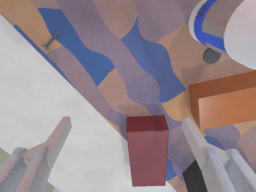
Query: Is it the coin located at [211, 56] or pixel [198, 9] that's farther from the camera?
Result: The coin located at [211, 56]
Query: How much distance separates the camera from the block located at [224, 100]?
Result: 0.162 m
Query: What's the distance from my viewpoint to the bottle located at [227, 28]?
Result: 0.093 m
Query: I need to know which is nearer the camera, pixel [88, 76] or pixel [116, 15].
Result: Pixel [116, 15]
